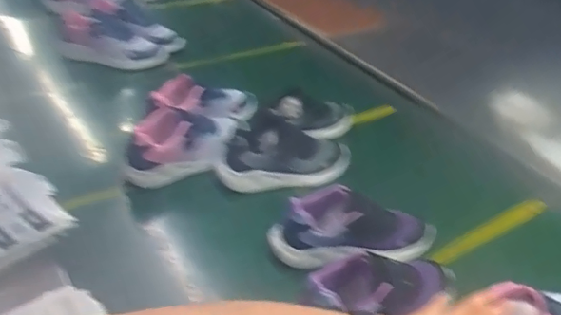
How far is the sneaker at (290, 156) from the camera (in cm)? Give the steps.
Edges: (214, 165), (349, 165)
Real size parallel to the image plane ≈ 22.0 cm
Apparent size = 349 - 214 = 135 px
Focal length ≈ 530 px
Distance from the camera = focal length * real size / apparent size = 530 * 22.0 / 135 = 86.4 cm
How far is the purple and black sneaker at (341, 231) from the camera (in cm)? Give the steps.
Edges: (266, 239), (435, 226)
Real size parallel to the image plane ≈ 23.4 cm
Apparent size = sqrt((435 - 266)^2 + (239 - 226)^2) = 169 px
Distance from the camera = focal length * real size / apparent size = 530 * 23.4 / 169 = 73.4 cm
